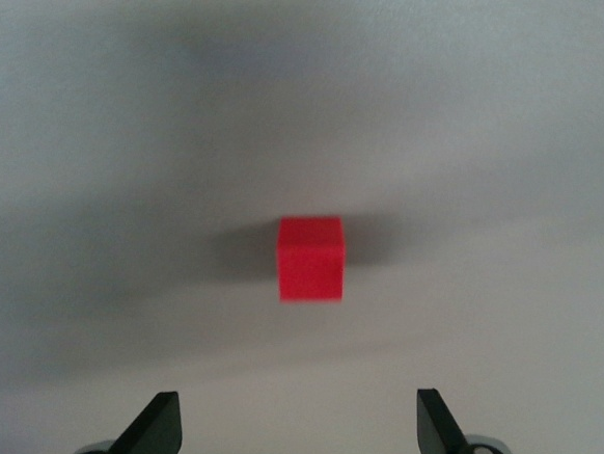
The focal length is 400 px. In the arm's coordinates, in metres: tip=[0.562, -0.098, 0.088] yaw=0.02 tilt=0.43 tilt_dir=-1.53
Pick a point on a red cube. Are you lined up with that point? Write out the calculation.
Red cube: at (310, 243)
Spot straight below the gripper: (303, 294)
Gap right in the picture ≈ 0.005 m
Gap up in the picture ≈ 0.028 m
Picture right, in the arm's axes = (cos(yaw), sin(yaw)) = (cos(0.02), sin(0.02)) = (1.000, 0.020)
Picture up, in the arm's axes = (-sin(yaw), cos(yaw)) = (-0.020, 1.000)
Move = gap right · picture right + gap up · picture up = 0.005 · (1.000, 0.020) + 0.028 · (-0.020, 1.000) = (0.004, 0.028) m
Target = tip + move = (0.562, -0.098) + (0.004, 0.028) = (0.566, -0.070) m
Length of the move = √(0.004² + 0.028²) = 0.028 m
Lined up (within 0.02 m)? 0.028 ≥ 0.02, so no
